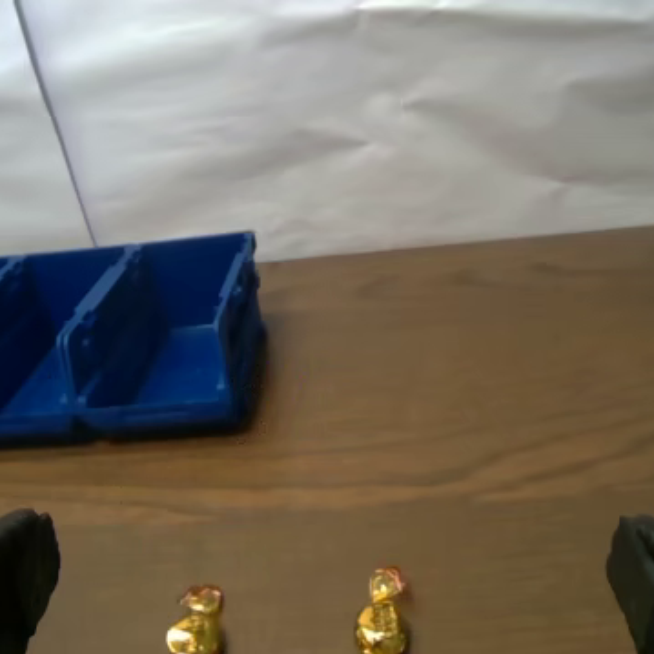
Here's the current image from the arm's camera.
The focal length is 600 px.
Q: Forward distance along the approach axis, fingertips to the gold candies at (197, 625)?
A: 94 millimeters
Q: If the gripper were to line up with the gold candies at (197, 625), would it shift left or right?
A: left
